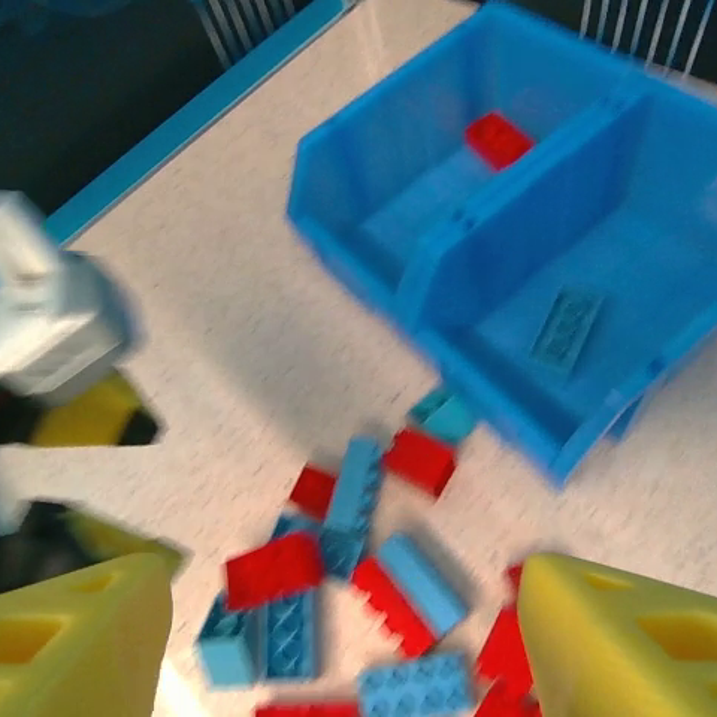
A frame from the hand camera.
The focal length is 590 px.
Prompt: A vertical line starts at the photo's centre and slides sideways. To reach a side edge without ever crossing the light blue brick seen at (229, 643), which way should it slide, left or right? Answer in JSON.
Response: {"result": "right"}

Prompt: Measuring how far the light blue brick seen at (229, 643) is from the light blue lego seen at (411, 571), with the tape's end hooked on the light blue lego seen at (411, 571), which way does the tape run across the photo: right or left? Answer in JSON.
Response: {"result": "left"}

